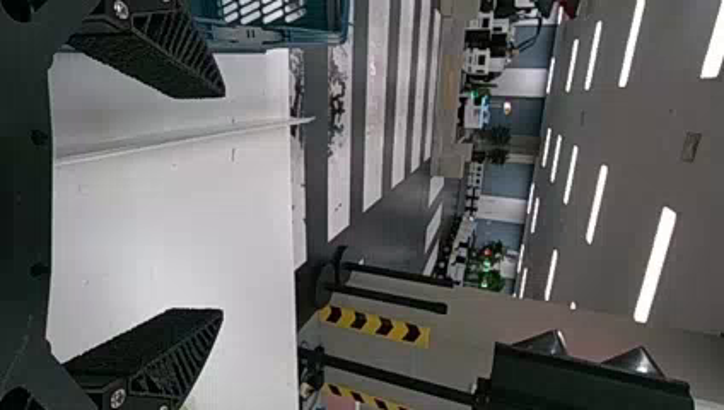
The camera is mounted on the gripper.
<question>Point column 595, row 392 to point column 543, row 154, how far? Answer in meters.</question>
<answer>11.833 meters</answer>
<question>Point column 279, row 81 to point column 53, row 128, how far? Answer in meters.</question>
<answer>0.308 meters</answer>
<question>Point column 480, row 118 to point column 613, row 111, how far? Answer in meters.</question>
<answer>3.511 meters</answer>
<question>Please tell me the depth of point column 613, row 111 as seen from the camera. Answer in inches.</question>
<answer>217.6 inches</answer>
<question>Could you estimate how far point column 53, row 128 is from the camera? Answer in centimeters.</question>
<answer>28.3 centimeters</answer>
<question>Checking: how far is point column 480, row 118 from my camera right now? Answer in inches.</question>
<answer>348.1 inches</answer>
